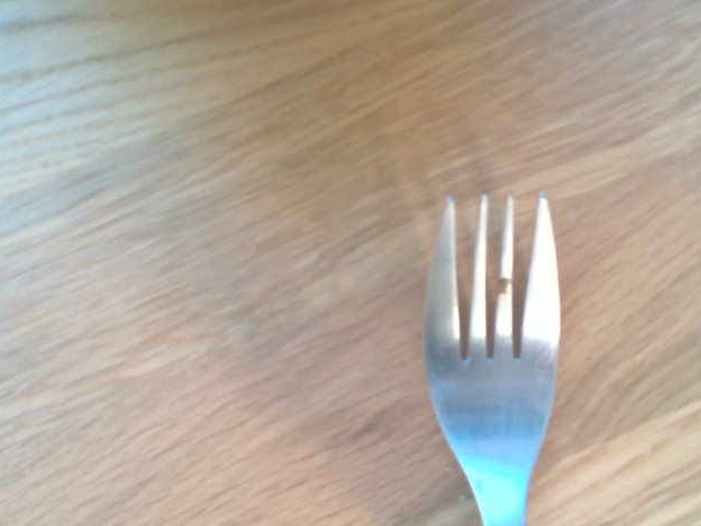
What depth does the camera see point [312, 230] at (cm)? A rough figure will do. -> 18
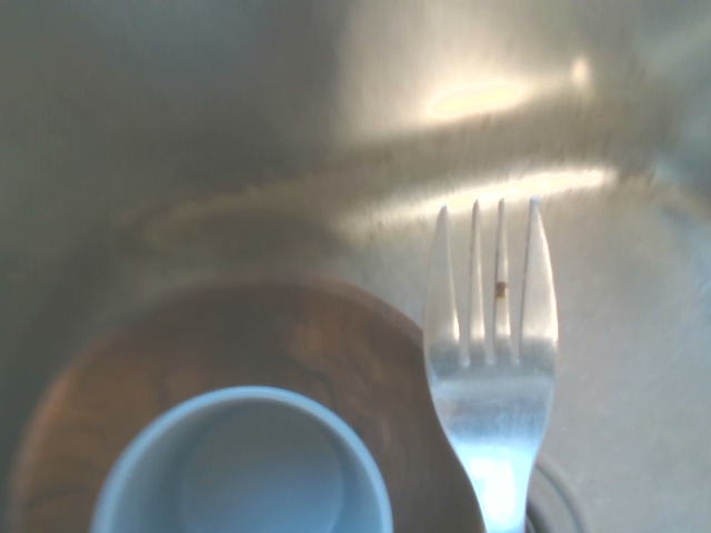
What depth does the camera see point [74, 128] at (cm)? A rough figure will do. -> 33
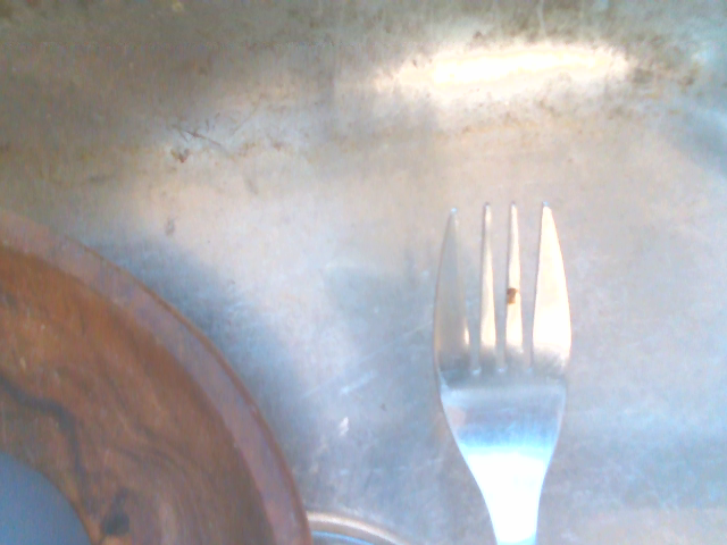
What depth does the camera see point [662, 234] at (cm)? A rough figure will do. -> 20
